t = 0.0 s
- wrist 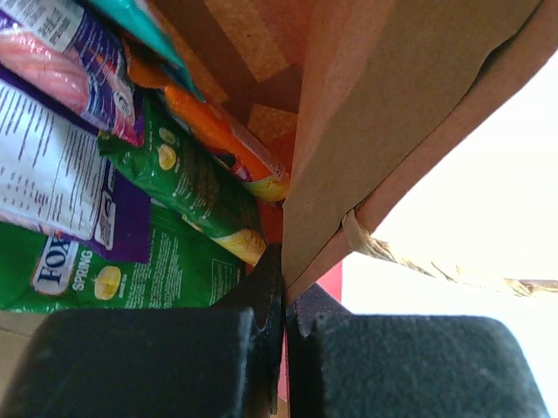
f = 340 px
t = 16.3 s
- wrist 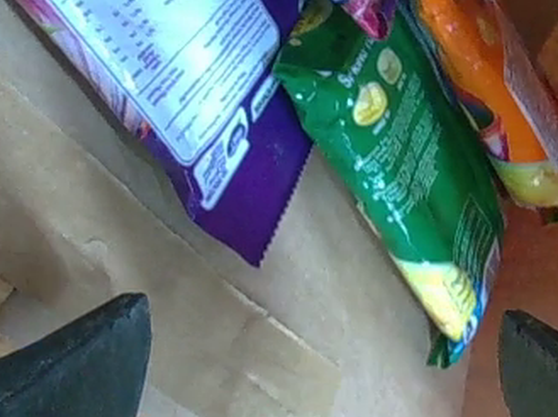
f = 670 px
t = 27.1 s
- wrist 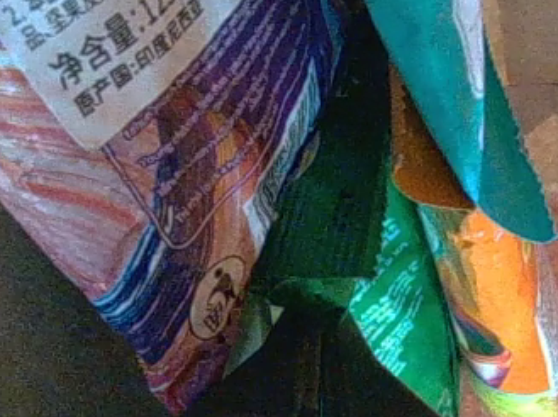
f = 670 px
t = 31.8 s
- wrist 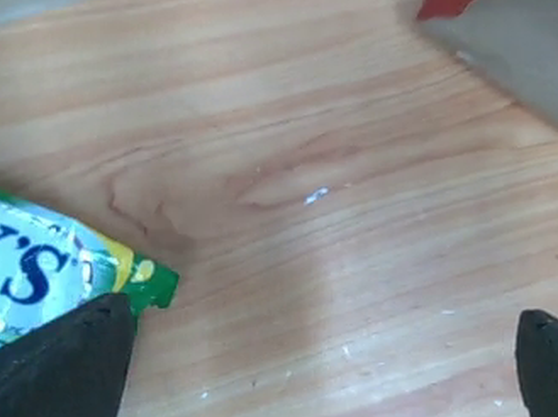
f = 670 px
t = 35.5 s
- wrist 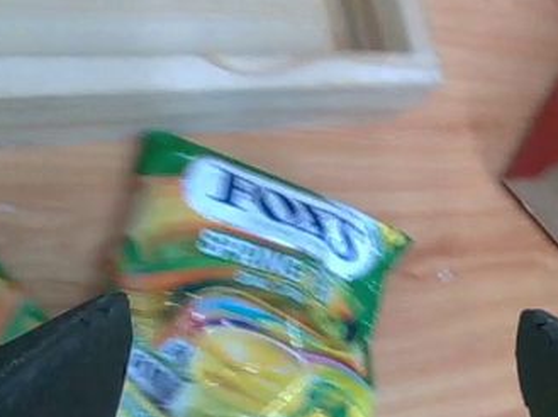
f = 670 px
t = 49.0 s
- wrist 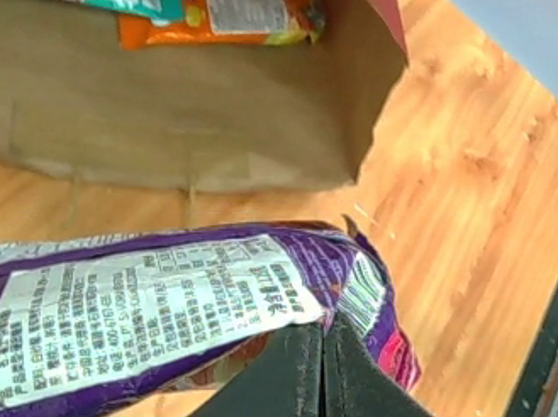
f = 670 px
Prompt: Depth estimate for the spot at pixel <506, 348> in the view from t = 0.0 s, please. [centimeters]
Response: Looks like 3.2 centimeters.

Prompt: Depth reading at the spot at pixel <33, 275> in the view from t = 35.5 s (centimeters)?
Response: Estimated at 27.1 centimeters.

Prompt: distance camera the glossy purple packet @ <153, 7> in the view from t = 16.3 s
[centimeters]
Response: 16.2 centimeters or so.

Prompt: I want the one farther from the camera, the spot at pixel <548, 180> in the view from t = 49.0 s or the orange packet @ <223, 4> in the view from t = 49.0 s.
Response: It's the spot at pixel <548, 180> in the view from t = 49.0 s.

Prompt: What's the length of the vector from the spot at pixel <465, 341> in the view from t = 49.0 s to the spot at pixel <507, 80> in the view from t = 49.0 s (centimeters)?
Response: Around 30.1 centimeters.

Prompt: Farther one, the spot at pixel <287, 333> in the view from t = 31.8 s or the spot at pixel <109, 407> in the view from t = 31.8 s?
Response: the spot at pixel <287, 333> in the view from t = 31.8 s

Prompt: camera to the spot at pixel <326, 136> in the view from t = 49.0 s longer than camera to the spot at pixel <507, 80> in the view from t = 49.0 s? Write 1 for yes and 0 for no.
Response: 0

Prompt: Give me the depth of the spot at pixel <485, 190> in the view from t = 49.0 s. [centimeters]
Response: Roughly 57.9 centimeters.

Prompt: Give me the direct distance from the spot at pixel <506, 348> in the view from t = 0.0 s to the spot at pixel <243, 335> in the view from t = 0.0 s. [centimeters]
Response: The distance is about 2.6 centimeters.

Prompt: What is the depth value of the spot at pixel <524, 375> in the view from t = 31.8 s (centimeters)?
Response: It's about 13.9 centimeters away.

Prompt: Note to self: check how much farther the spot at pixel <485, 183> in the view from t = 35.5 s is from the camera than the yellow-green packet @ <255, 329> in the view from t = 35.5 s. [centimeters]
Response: Something like 12.1 centimeters.

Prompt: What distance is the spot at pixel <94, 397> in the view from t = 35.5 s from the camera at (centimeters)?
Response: Approximately 12.8 centimeters.

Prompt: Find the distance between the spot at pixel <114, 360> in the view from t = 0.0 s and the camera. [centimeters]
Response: The depth is 3.1 centimeters.

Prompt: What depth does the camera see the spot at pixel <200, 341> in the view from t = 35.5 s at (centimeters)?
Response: It's 26.4 centimeters away.

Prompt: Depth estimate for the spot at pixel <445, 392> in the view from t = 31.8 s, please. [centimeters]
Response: That's 24.3 centimeters.

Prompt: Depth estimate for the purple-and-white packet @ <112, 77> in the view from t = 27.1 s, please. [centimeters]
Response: Maybe 6.8 centimeters.

